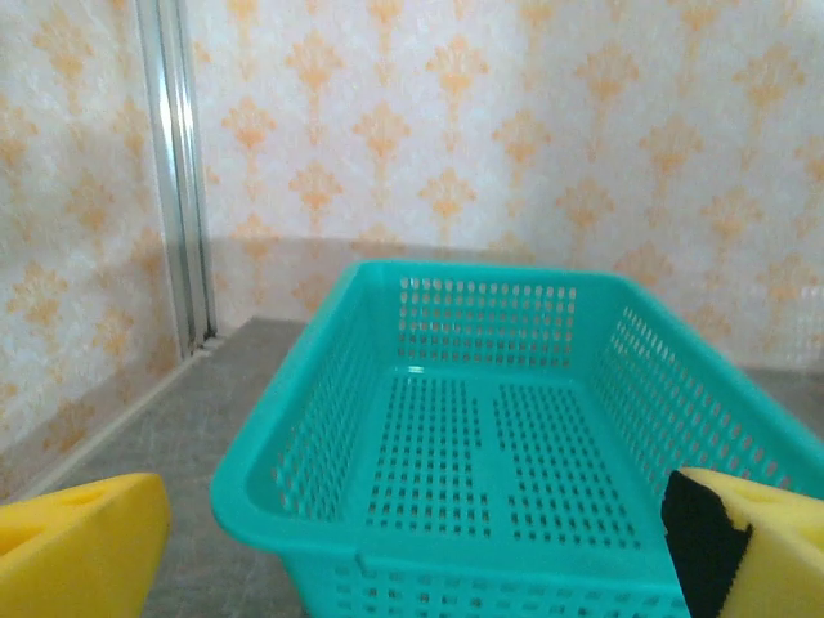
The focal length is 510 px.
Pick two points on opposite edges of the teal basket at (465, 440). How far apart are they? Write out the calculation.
Actual span ~ 26.4 cm
Edge pixels: (236, 439), (815, 439)
Apparent span = 815 - 236 = 579 px
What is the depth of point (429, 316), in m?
0.49
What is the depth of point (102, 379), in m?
0.48
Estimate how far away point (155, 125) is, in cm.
51.3
